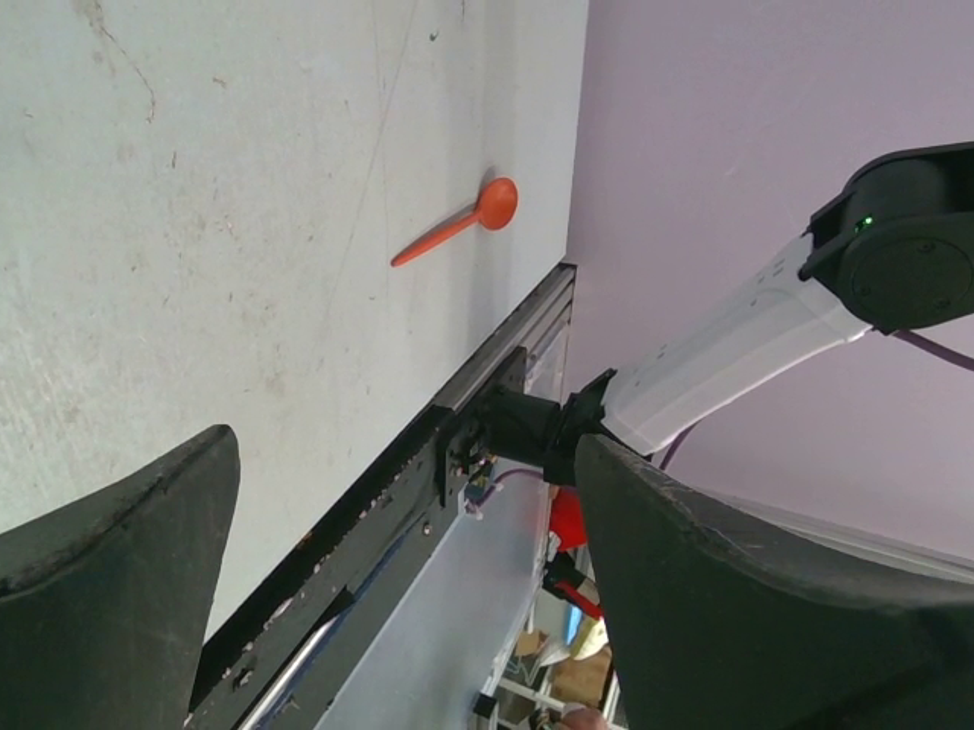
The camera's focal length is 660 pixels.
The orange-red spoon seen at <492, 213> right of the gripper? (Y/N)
Y
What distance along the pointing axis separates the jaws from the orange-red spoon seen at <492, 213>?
33.6 centimetres
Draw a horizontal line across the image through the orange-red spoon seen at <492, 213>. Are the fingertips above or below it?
below
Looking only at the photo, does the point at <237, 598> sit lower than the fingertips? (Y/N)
Y
